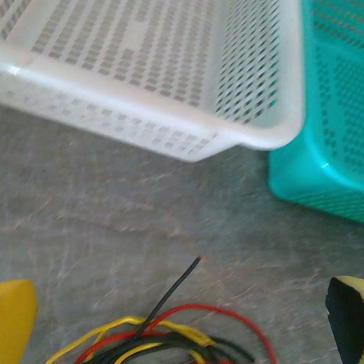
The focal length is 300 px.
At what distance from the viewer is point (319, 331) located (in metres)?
0.256

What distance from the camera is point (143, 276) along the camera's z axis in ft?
0.752

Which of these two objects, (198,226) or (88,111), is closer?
(88,111)

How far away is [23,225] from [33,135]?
7.8 cm

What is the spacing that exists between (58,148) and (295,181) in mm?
201

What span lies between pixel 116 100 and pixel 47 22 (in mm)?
200

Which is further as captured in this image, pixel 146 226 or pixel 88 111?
pixel 146 226

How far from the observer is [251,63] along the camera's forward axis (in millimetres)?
275

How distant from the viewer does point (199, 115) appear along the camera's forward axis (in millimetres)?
173

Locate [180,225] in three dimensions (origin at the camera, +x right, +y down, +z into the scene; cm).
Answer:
(-0.2, 3.7, 25.6)

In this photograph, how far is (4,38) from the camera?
25.4 centimetres

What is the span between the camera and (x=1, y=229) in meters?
0.211

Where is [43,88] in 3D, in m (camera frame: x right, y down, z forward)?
(-0.083, -0.056, 0.176)

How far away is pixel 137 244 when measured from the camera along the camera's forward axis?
0.779 ft

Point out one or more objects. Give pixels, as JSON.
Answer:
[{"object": "cables", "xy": [157, 339]}]

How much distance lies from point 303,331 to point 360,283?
0.664 feet

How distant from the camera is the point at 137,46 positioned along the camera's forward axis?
31.8cm
